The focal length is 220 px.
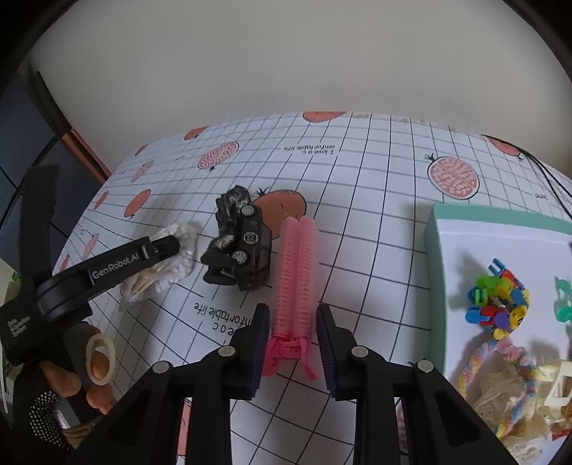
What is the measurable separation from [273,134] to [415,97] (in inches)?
9.32

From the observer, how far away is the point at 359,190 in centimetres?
19.5

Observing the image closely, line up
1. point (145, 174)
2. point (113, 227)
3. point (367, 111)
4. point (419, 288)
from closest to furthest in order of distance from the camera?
point (419, 288)
point (367, 111)
point (113, 227)
point (145, 174)

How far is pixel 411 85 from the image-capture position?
0.226 m

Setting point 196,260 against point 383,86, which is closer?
point 196,260

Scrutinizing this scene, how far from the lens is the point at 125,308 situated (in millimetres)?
199

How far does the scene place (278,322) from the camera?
4.62 inches

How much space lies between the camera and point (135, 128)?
54.7cm

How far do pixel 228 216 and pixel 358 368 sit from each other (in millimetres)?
145

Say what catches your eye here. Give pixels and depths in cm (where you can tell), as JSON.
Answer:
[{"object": "pink hair roller clip", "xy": [295, 264], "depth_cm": 13.4}, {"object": "teal-rimmed tray", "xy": [464, 215], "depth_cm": 12.8}, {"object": "pastel braided cord", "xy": [493, 361]}, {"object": "thin black cable", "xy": [547, 178]}, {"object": "black toy car", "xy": [246, 250], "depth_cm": 15.4}]

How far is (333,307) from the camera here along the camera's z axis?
0.487 feet

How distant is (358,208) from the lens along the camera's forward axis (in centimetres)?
18.5

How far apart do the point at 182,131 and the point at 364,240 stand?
1.820 ft

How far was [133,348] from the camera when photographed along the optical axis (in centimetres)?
17.3

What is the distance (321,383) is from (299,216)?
14.0 centimetres

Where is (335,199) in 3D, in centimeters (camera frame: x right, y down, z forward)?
(4.2, -4.8, 19.7)

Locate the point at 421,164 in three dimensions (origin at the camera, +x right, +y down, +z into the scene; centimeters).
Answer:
(14.1, -9.5, 19.3)

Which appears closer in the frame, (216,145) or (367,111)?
(367,111)
